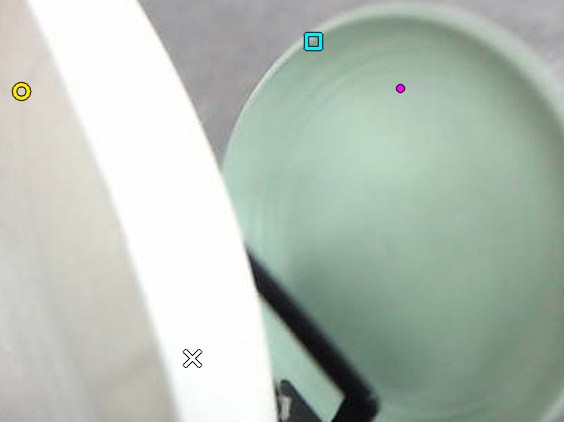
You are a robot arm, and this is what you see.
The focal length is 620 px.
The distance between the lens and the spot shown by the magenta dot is 28.1 cm.
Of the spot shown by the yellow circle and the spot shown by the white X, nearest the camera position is the spot shown by the white X.
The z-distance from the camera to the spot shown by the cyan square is 28.7 cm.
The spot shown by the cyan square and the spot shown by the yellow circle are 15.9 cm apart.
